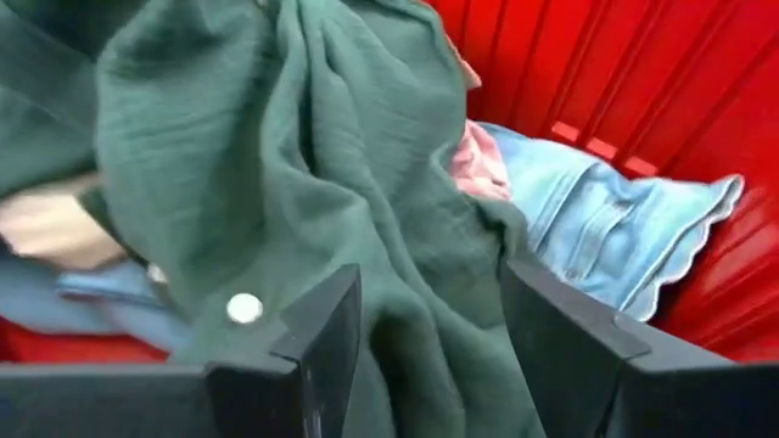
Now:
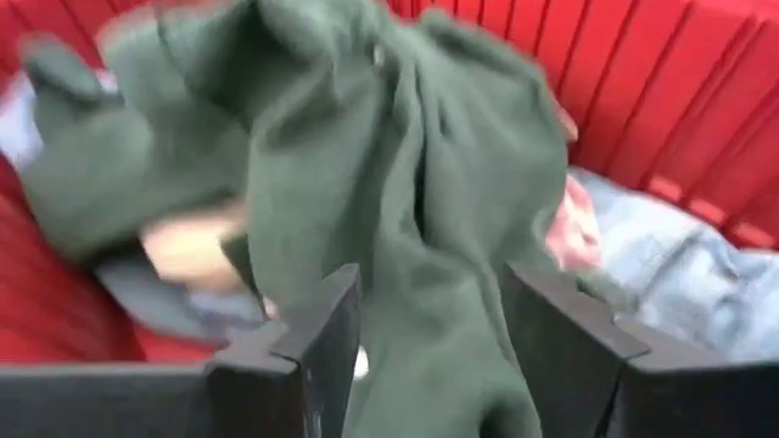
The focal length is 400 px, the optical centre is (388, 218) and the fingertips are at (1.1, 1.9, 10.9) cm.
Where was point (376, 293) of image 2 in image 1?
[271, 239]
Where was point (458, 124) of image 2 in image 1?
[347, 57]
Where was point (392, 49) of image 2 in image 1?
out of view
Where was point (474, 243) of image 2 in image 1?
[365, 171]
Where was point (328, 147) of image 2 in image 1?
[198, 80]
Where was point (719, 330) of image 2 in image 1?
[615, 253]
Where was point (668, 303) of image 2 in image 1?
[572, 236]
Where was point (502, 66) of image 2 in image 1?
[397, 8]
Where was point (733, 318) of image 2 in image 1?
[626, 241]
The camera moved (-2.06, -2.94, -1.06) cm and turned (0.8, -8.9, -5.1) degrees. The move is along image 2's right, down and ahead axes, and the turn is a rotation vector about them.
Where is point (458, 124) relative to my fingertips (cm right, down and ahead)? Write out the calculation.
Same point in image 1: (347, 57)
Lens distortion: small
With the camera's turn undone = (347, 57) rotated by (-0.8, 8.9, 5.1) degrees = (423, 63)
Shift in y = 63 - 124 = -61 px
Pixels from centre = 63 - 218 = -155 px
Depth = (focal length × move down - pixels from centre × move ahead) / shift = (400 × (-2.94) - (-155) × (-1.06)) / (-61) = (-1176 - 164.3) / (-61) = -1340.3 / (-61) = 22.0 cm
Right of the camera = (x - centre x) × depth / focal length = (458 - 388) × 22.0 / 400 = 3.9 cm
Down from the camera = (y - centre y) × depth / focal length = (124 - 218) × 22.0 / 400 = -5.2 cm
Offset = (right, down, depth) - fingertips = (3.9, -5.2, 22.0) - (1.1, 1.9, 10.9) = (2.8, -7.1, 11.1) cm
Would the fingertips close on that exact spot? no
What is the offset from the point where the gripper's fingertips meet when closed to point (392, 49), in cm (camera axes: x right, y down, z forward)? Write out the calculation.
Same point in image 1: out of view, so can't triangulate
Depth ≈ 24.2 cm
Right of the camera = (x - centre x) × depth / focal length = (392 - 388) × 24.2 / 400 = 0.2 cm
Down from the camera = (y - centre y) × depth / focal length = (49 - 218) × 24.2 / 400 = -10.2 cm
Offset = (right, down, depth) - fingertips = (0.2, -10.2, 24.2) - (1.1, 1.9, 10.9) = (-0.9, -12.1, 13.3) cm
Would the fingertips close on that exact spot? no
